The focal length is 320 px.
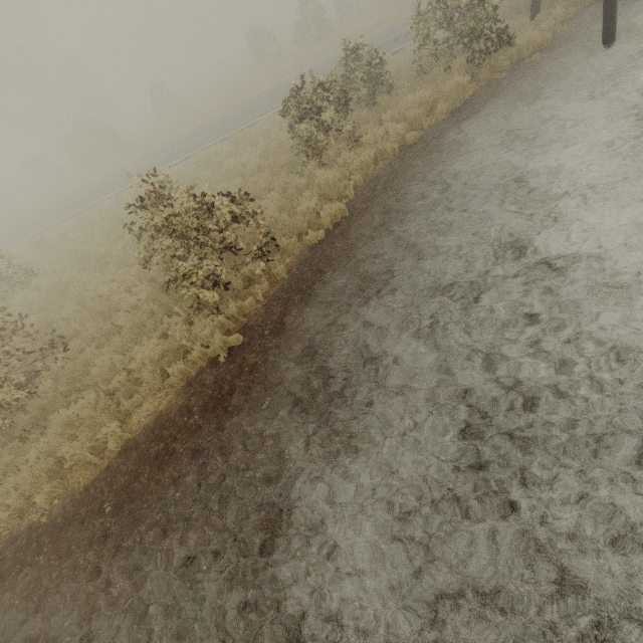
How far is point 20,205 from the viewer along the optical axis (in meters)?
29.2

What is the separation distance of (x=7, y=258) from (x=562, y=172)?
56.3 ft

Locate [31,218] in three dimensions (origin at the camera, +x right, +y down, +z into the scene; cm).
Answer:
(-1957, -695, 2170)

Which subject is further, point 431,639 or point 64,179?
point 64,179

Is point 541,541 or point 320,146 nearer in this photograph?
point 541,541

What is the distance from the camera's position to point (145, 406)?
5730 mm

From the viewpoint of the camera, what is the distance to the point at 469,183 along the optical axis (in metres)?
6.75

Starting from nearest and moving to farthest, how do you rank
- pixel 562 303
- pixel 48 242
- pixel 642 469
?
1. pixel 642 469
2. pixel 562 303
3. pixel 48 242

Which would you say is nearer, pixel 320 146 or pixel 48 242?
pixel 320 146

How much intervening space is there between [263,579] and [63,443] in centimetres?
410

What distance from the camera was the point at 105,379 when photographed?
6594mm

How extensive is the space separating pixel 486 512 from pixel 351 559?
4.73ft

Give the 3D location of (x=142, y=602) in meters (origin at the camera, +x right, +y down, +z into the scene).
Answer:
(-2.09, 3.27, 3.74)

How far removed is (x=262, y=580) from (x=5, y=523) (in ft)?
15.1

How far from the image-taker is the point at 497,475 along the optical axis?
3.33m

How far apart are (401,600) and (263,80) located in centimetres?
2918

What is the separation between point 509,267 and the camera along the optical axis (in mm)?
4988

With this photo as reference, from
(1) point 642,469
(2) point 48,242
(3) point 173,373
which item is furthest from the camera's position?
(2) point 48,242

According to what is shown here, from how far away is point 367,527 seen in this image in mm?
3430

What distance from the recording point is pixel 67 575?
428 cm

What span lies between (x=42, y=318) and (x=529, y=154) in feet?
41.8

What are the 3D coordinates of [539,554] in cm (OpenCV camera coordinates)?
(193, 207, 286)
